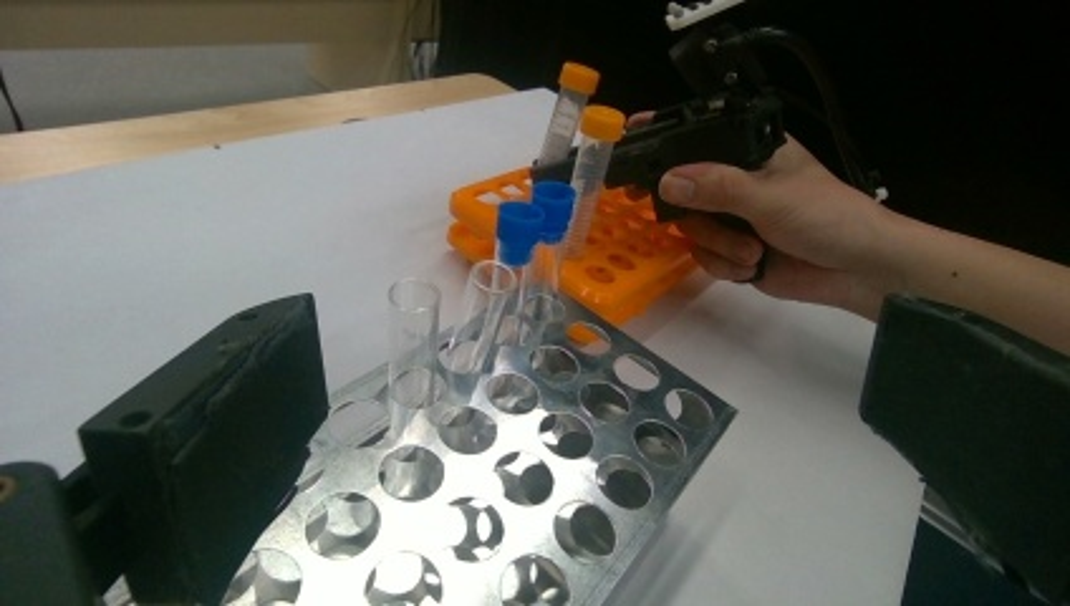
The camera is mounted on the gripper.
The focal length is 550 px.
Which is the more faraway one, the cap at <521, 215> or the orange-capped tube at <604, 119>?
Probably the orange-capped tube.
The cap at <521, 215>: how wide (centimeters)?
Around 1.4 cm, I'd say.
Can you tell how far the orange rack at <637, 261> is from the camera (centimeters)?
The orange rack at <637, 261> sits about 32.4 cm away.
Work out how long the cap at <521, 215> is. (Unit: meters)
I make the cap at <521, 215> about 0.021 m.
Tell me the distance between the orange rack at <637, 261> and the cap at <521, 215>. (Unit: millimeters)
The distance is about 147 mm.
